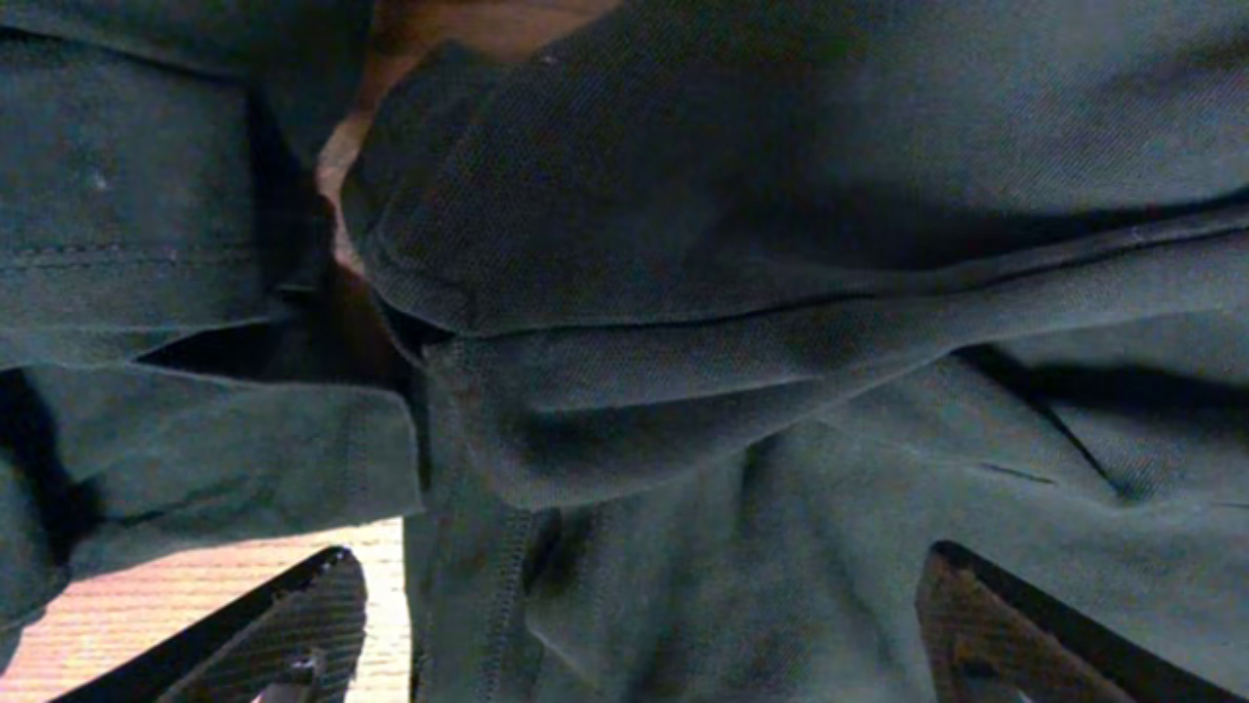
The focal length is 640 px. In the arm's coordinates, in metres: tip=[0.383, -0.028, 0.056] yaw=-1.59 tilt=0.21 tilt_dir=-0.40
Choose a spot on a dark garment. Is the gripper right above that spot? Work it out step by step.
Dark garment: pixel (805, 252)
Going straight down, the gripper lands at: (612, 480)
Gap right in the image ≈ 0.037 m
Gap up in the image ≈ 0.044 m
Image right, in the arm's axes = (cos(yaw), sin(yaw)) = (cos(-1.59), sin(-1.59)) = (-0.019, -1.000)
Image up, in the arm's axes = (-sin(yaw), cos(yaw)) = (1.000, -0.019)
Move = gap right × image right + gap up × image up = 0.037 × (-0.019, -1.000) + 0.044 × (1.000, -0.019) = (0.043, -0.038) m
New position = tip + move = (0.383, -0.028) + (0.043, -0.038) = (0.426, -0.066) m
Distance to move = √(0.043² + (-0.038)²) = 0.057 m
Lined up (within 0.02 m)? 0.057 ≥ 0.02, so no
